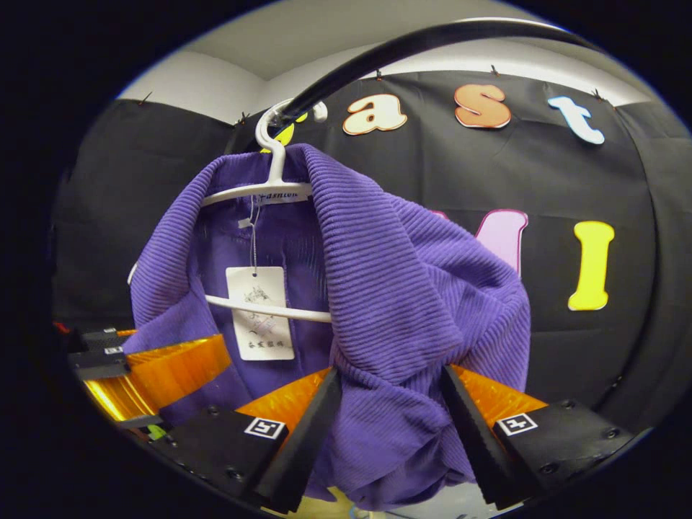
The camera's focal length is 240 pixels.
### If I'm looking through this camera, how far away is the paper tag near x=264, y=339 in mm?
169 millimeters

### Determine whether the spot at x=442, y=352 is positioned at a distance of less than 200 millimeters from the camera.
yes

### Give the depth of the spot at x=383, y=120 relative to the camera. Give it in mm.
639 millimeters

